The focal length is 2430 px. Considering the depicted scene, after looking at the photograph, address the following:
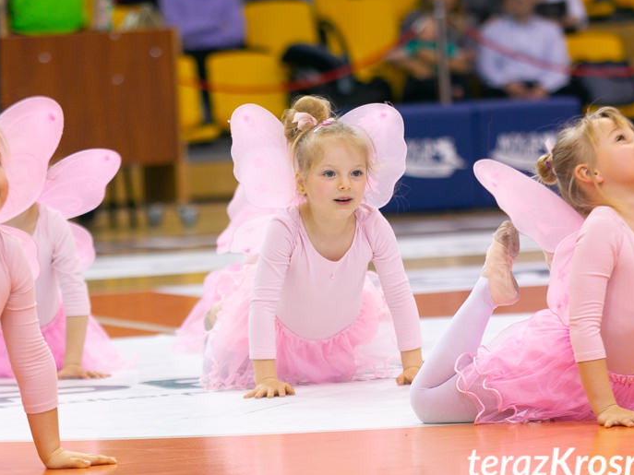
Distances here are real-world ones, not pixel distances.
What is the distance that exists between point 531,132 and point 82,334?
10054 mm

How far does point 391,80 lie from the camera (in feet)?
60.4

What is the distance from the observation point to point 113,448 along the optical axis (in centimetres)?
488

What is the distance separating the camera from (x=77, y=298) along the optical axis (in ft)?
23.1

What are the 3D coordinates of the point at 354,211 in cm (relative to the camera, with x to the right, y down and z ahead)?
(10, -7, 653)

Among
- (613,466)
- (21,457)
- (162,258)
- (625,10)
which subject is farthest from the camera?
(625,10)

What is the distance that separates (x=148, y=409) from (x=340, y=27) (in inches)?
514

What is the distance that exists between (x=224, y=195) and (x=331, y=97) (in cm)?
190

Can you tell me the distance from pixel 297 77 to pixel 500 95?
153cm

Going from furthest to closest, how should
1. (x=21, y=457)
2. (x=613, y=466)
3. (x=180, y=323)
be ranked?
(x=180, y=323) → (x=21, y=457) → (x=613, y=466)

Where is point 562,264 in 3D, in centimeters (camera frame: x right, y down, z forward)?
(52, 6, 514)

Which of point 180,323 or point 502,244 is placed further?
point 180,323

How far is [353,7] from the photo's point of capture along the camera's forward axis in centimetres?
1859

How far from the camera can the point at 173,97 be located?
15.9 metres

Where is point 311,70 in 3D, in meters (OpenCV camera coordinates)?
(-0.04, -1.23, 17.84)

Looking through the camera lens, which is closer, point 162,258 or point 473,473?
point 473,473

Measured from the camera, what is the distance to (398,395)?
5955mm

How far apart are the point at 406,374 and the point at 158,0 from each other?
1211 cm

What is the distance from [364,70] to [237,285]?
37.2ft

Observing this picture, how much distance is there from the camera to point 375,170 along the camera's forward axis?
6.62 meters

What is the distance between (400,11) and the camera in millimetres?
19210

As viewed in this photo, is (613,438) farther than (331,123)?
No

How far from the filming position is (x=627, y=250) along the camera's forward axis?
16.3 feet
